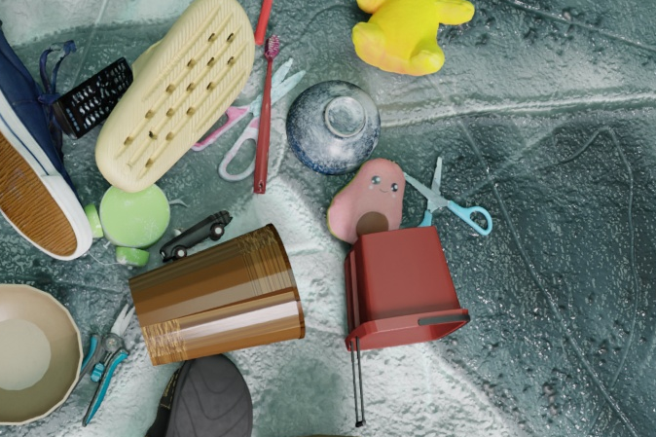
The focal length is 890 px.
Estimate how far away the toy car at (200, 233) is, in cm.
101.9
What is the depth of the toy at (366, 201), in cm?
104.6
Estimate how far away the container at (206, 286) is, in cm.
98.0
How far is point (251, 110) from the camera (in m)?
1.048
